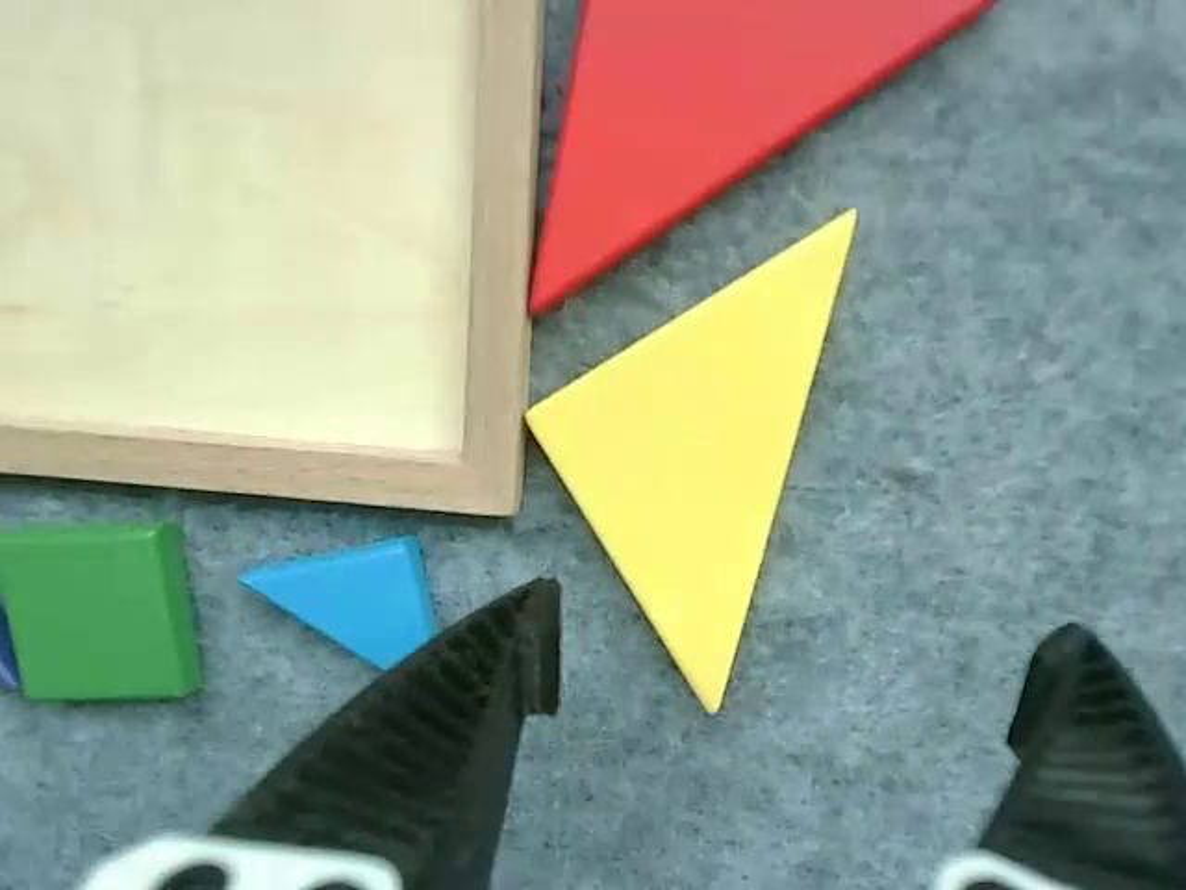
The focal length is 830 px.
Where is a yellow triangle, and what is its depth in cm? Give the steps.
Location: (693, 445)
Edge pixels: (549, 395), (790, 463)
Size in pixels = sqrt((790 - 549)**2 + (463 - 395)**2) = 250 px
Physical size ~ 4.5 cm
Depth = focal length * physical size / size in pixels = 830 * 4.5 / 250 = 14.9 cm
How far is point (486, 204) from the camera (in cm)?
14.5
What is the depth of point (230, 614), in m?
0.172
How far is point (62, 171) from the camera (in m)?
0.156
